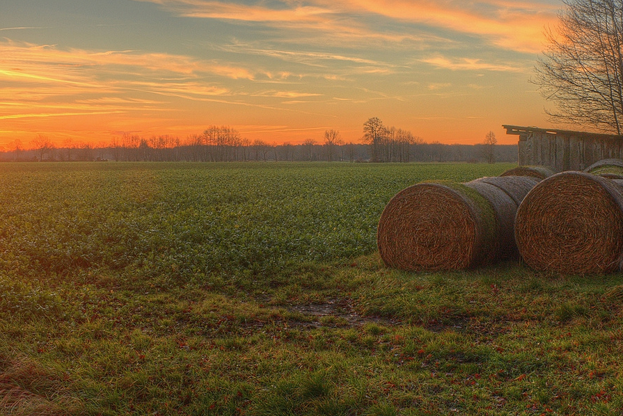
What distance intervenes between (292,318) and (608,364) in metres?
4.72

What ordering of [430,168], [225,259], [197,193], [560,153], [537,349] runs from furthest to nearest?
1. [430,168]
2. [197,193]
3. [560,153]
4. [225,259]
5. [537,349]

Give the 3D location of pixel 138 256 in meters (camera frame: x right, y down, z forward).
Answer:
(-4.16, 1.17, 13.94)

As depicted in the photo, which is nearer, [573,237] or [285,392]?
[285,392]

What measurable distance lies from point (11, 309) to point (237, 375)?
4688 mm

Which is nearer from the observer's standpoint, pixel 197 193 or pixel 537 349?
pixel 537 349

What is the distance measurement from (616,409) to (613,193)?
6.49m

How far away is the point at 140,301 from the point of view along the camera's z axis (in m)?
10.6

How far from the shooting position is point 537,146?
18.2 m

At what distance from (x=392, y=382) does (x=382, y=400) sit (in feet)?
1.81

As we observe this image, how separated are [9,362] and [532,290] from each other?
8.39 meters

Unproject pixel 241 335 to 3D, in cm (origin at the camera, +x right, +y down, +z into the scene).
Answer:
(-105, 193, 875)

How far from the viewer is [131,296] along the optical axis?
1092 cm

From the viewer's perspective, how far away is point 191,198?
2733cm

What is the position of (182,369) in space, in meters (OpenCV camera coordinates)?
(-1.59, 1.99, 7.14)

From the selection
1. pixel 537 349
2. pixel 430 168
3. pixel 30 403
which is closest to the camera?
pixel 30 403

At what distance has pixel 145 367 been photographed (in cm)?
715

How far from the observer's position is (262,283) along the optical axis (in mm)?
12083

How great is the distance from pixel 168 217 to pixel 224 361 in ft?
41.7

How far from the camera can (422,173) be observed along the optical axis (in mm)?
58329

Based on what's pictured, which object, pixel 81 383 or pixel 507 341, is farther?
pixel 507 341

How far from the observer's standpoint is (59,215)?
2004 centimetres

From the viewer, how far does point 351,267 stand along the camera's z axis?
43.0 ft
